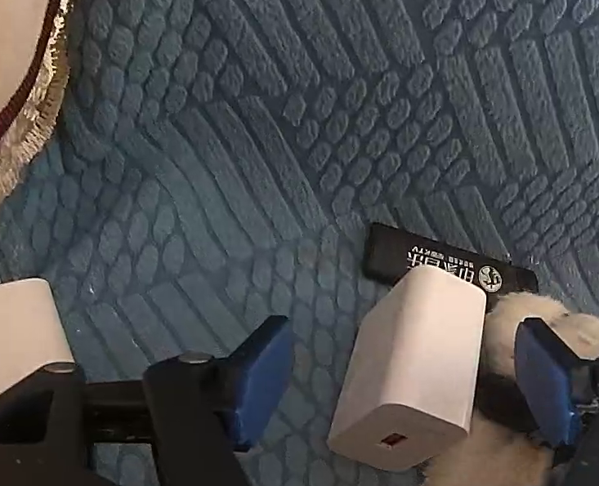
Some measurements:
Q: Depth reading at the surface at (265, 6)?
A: approx. 17.7 cm
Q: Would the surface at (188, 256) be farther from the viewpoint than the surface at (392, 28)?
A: yes
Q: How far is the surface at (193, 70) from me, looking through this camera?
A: approx. 19.5 cm
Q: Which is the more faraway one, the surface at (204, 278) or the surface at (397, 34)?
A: the surface at (204, 278)
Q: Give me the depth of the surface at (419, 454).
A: approx. 18.3 cm
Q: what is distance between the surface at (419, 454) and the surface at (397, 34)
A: approx. 13.3 cm
